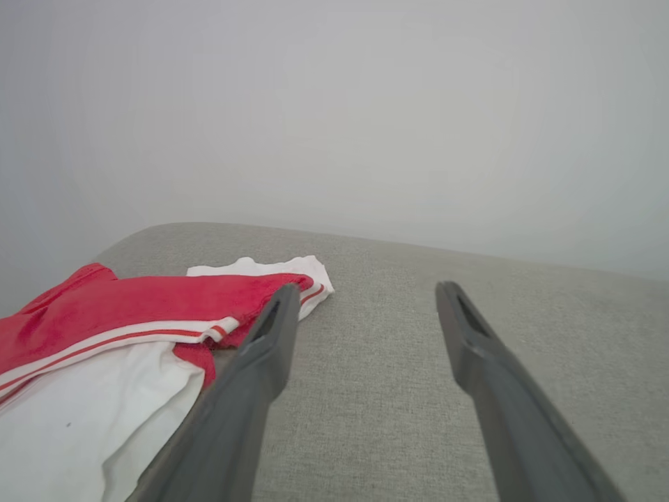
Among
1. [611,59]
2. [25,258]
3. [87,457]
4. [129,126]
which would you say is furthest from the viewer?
[25,258]

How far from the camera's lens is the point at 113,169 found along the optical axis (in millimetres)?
605

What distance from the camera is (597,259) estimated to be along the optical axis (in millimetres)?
582

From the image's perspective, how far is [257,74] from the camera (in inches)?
19.38

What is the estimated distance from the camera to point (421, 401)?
241 millimetres

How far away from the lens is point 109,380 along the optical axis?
0.226 m

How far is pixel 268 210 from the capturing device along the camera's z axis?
1.987 feet

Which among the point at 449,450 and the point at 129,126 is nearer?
the point at 449,450

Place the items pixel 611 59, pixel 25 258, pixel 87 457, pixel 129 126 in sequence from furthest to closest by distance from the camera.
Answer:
pixel 25 258 > pixel 129 126 > pixel 611 59 > pixel 87 457

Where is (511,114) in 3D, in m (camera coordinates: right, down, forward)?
(0.259, -0.201, 0.479)

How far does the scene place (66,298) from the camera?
268 millimetres

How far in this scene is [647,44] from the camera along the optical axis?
0.412 metres

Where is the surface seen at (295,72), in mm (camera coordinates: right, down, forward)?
(-56, -252, 484)

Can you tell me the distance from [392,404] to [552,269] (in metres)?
0.294

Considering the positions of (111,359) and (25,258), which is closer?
(111,359)

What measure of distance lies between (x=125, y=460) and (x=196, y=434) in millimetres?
195

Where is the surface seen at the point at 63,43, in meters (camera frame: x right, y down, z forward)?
(-0.392, -0.299, 0.507)

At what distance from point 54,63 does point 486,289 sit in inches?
26.75

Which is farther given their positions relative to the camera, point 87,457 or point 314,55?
point 314,55

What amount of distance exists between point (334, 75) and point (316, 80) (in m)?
0.026

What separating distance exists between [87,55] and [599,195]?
82.2 cm

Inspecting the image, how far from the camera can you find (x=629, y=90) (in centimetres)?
44.4

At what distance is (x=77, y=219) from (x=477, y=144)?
712 mm
